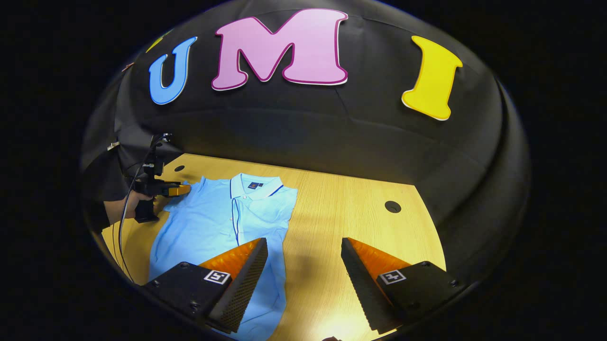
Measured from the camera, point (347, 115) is 34.2 centimetres away.
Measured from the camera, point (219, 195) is 39.6 centimetres away.
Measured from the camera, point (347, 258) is 11.5 centimetres away.
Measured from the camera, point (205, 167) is 52.9 centimetres away.
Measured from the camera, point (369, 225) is 32.4 centimetres away.
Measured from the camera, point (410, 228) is 29.9 centimetres away.
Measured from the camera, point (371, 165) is 44.8 centimetres away.
